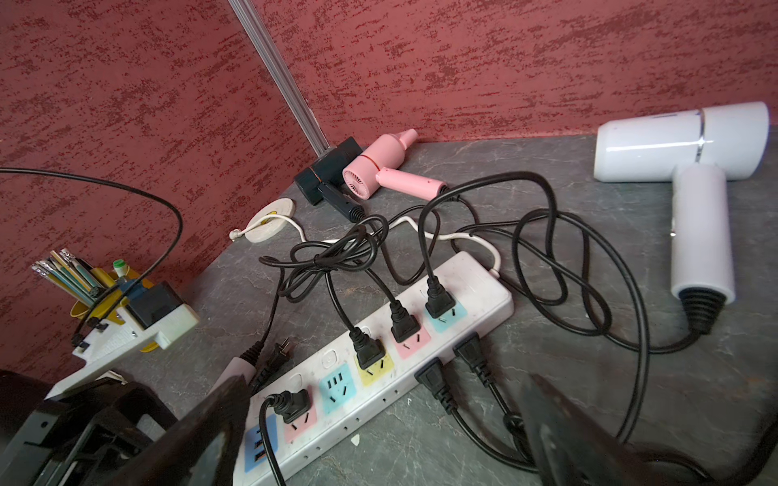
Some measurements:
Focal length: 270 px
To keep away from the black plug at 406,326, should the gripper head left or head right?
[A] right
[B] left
[B]
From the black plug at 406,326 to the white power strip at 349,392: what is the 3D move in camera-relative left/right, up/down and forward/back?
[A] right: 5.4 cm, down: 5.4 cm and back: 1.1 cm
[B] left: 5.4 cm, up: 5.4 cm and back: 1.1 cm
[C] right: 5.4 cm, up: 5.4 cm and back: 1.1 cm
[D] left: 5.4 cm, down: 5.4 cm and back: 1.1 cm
[D]
